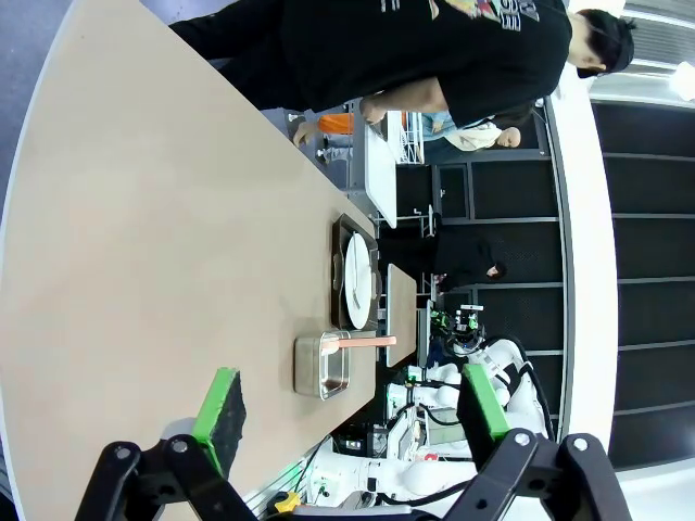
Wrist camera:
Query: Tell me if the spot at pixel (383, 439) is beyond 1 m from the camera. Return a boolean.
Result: true
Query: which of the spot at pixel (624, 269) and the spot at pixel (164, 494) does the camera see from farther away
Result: the spot at pixel (624, 269)
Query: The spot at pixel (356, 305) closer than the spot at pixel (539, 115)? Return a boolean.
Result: true
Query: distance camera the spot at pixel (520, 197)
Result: about 4.06 m
